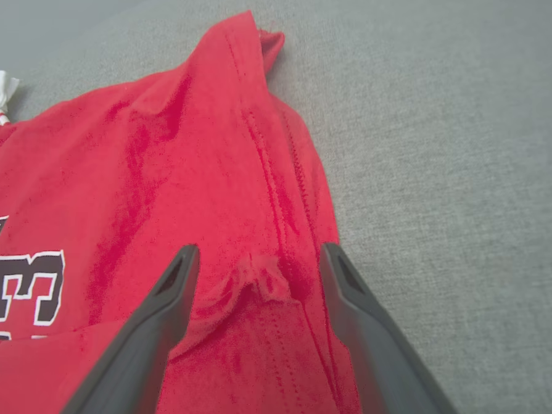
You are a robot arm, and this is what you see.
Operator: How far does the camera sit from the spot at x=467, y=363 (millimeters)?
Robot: 102 millimeters from the camera.
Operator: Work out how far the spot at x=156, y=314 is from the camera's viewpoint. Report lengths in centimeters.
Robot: 7.3 centimeters from the camera.
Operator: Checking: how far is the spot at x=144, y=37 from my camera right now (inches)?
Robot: Roughly 10.1 inches.
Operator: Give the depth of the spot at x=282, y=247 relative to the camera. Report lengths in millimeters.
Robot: That's 127 millimeters.
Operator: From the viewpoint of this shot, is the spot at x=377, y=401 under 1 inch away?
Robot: No.
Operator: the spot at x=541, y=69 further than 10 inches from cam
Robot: No.
